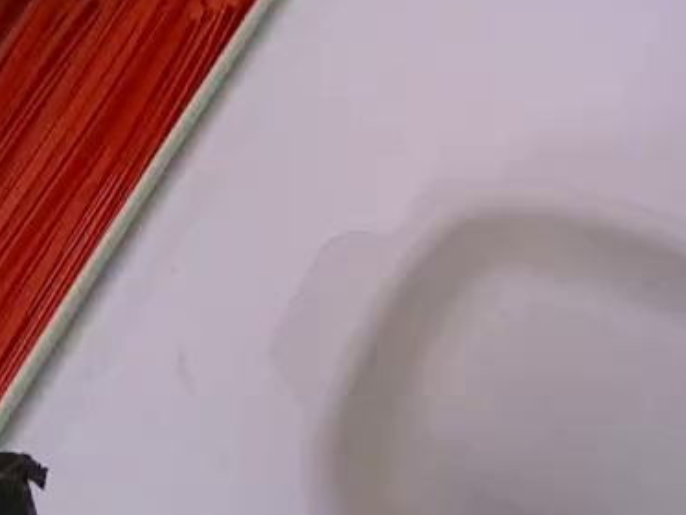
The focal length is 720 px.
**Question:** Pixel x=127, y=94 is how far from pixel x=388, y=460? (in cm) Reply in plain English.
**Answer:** roughly 19.8 centimeters

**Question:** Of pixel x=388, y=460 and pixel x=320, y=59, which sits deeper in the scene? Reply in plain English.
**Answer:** Pixel x=320, y=59 is further away.

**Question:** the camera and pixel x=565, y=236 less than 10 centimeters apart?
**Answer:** no

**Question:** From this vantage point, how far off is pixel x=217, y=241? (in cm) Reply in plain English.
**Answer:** It's roughly 30.8 centimeters from the lens.

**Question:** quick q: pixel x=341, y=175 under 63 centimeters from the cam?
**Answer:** yes

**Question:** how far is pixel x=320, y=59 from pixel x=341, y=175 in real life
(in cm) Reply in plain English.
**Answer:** The distance is about 6.1 centimeters.

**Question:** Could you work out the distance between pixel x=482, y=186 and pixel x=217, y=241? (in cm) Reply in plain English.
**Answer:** Just about 11.3 centimeters.

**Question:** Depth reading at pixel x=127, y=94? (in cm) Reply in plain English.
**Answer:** It's about 33.0 centimeters away.

